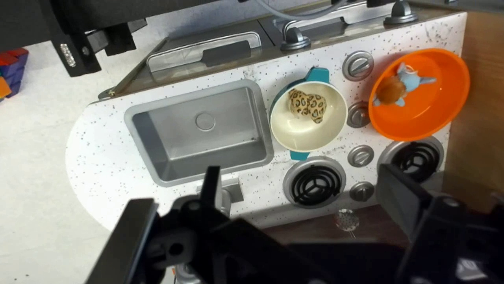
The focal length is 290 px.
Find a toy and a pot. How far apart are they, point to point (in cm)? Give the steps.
Toy: pixel (309, 105), depth ≈ 45.0 cm
Pot: pixel (303, 139), depth ≈ 47.6 cm
Difference across the image ≈ 5.3 cm
Depth difference = 47.6 - 45.0 = 2.6 cm
Straight-line distance = √(difference across the image² + depth difference²) = √(5.3² + 2.6²) = 5.9 cm
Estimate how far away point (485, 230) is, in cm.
9.6
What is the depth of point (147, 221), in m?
0.098
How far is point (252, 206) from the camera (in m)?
0.634
